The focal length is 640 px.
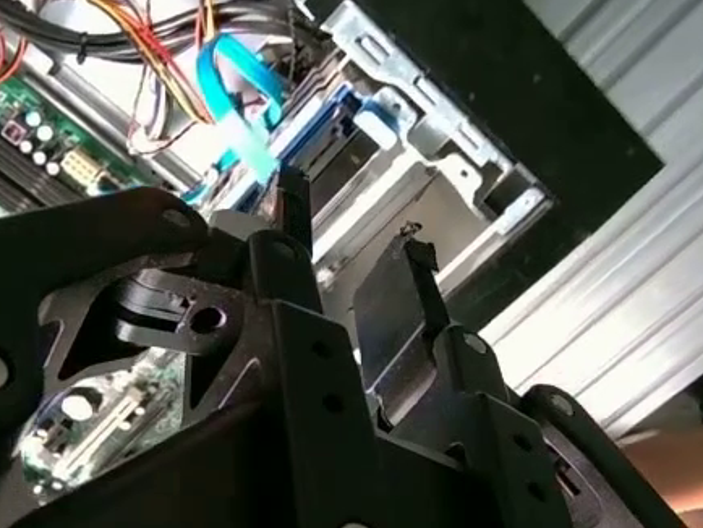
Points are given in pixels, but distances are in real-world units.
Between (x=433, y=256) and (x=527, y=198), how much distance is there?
0.100m

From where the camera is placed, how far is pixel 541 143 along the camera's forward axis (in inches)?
8.99

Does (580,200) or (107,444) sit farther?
(107,444)

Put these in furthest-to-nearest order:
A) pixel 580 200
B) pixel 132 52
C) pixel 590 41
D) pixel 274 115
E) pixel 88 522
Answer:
pixel 590 41 > pixel 132 52 > pixel 274 115 > pixel 580 200 > pixel 88 522

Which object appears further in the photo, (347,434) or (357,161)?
(357,161)

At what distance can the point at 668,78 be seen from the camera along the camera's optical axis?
402 mm

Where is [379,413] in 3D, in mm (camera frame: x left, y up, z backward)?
(-6, -31, -130)

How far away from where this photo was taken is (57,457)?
0.456 m

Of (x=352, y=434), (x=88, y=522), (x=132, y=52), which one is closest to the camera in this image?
(x=88, y=522)

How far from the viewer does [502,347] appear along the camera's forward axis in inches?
18.52

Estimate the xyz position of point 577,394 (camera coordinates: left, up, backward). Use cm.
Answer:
(-17.0, -9.9, -49.2)

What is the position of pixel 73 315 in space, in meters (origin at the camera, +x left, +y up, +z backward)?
(0.039, -0.007, -0.088)

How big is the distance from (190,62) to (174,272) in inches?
9.69

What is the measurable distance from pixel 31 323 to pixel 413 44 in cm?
17.0

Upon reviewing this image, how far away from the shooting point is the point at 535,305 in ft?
1.503

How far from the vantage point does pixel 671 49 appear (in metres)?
0.395

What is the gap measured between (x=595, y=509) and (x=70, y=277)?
89 mm

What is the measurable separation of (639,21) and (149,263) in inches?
14.85

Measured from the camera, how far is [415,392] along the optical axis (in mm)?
124

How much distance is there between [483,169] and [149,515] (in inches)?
8.13

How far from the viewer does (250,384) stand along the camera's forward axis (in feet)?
0.291

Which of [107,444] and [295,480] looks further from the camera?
[107,444]

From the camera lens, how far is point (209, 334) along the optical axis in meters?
0.116
